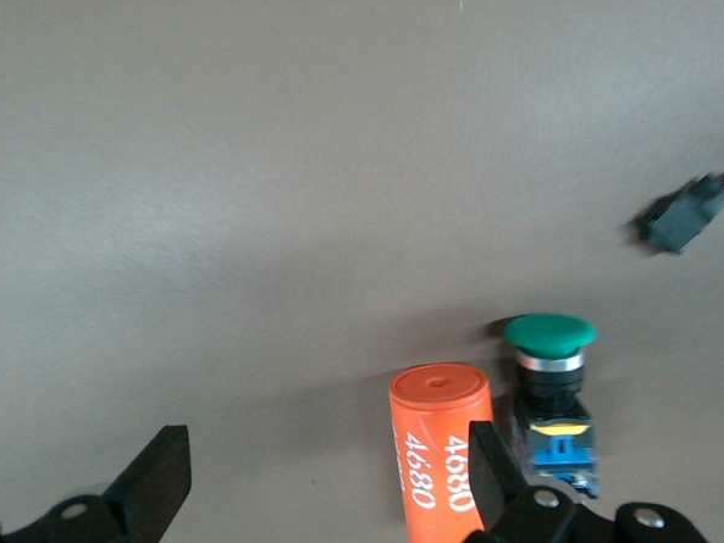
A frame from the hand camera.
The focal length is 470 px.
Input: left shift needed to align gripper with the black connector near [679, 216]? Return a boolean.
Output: false
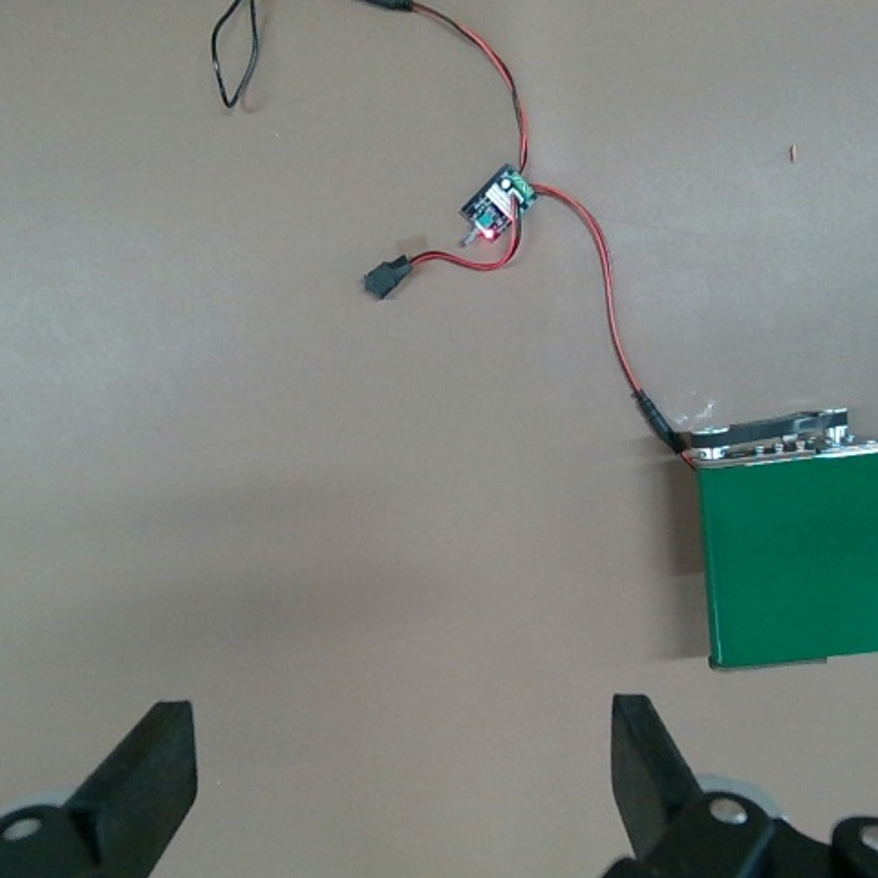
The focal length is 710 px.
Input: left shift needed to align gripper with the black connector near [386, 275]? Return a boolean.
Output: true
